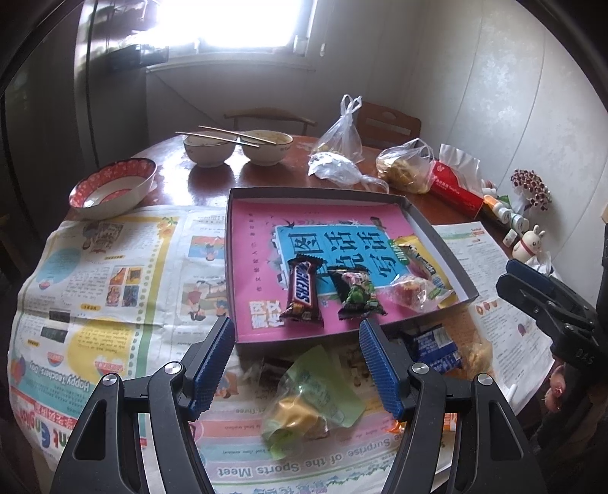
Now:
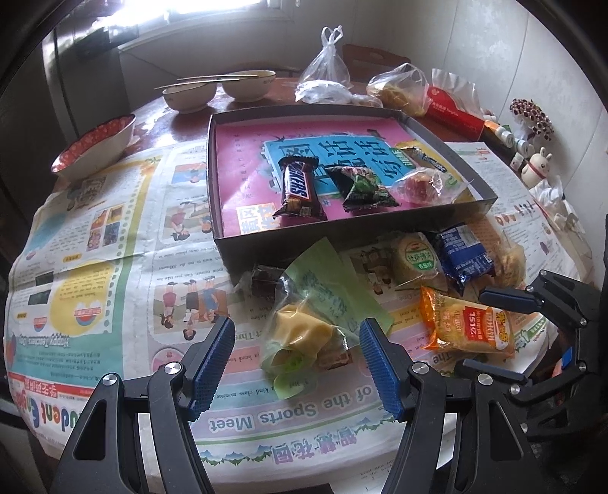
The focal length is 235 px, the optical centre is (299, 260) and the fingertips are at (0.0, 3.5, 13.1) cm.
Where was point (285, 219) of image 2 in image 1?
[289, 324]
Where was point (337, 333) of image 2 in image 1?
[321, 420]
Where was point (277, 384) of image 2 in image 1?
[273, 449]
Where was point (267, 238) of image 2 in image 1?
[275, 345]
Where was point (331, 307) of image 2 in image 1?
[318, 399]
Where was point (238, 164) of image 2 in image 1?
[251, 251]
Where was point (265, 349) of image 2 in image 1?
[266, 425]
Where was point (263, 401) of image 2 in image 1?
[260, 458]
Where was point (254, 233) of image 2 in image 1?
[265, 338]
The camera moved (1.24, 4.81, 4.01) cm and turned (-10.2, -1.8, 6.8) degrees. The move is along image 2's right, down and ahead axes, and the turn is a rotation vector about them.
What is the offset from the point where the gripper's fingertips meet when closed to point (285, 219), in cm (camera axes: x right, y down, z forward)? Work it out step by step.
Match in image 1: (289, 324)
Lens distortion: small
With the camera's turn undone = (289, 324) rotated by (10.2, 1.8, -6.8) degrees = (302, 281)
Parallax in y = 281 - 219 = 62 px
Pixels from centre = 281 - 260 = 21 px
Depth = (focal length · move down - pixels from centre · move ahead) / parallax = (235 · 4.81 - 21 · 4.01) / 62 = (1130.35 - 84.21) / 62 = 1046.14 / 62 = 16.9 cm
Right of the camera = (x - centre x) · depth / focal length = (285 - 299) · 16.9 / 235 = -1.0 cm
Down from the camera = (y - centre y) · depth / focal length = (219 - 260) · 16.9 / 235 = -2.9 cm
Offset = (right, down, depth) - fingertips = (-1.0, -2.9, 16.9) - (0.0, 3.5, 13.1) = (-1.0, -6.4, 3.8) cm
Between the fingers? no
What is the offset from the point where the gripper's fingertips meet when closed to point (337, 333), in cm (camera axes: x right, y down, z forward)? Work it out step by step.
Match in image 1: (321, 420)
Lens distortion: too large to triangulate
Depth by eye ≈ 12.5 cm
Right of the camera ≈ 2.1 cm
Down from the camera ≈ 4.1 cm
Offset = (right, down, depth) - fingertips = (2.1, 4.1, 12.5) - (0.0, 3.5, 13.1) = (2.1, 0.6, -0.6) cm
Between the fingers? maybe
